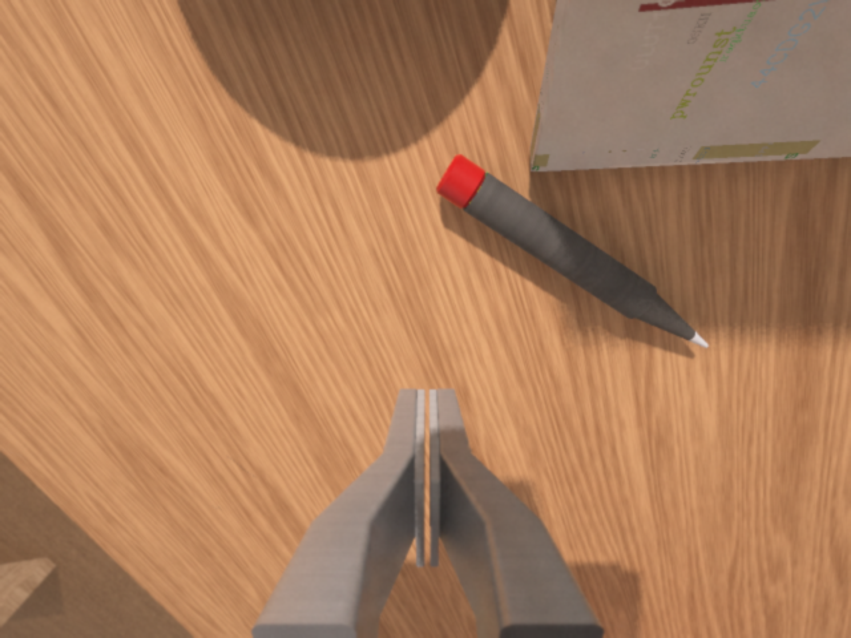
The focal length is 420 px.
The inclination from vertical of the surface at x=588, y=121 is 46 deg.
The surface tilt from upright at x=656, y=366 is 90 deg.
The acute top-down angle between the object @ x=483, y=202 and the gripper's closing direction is 32 deg.
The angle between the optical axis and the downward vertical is 28 deg.
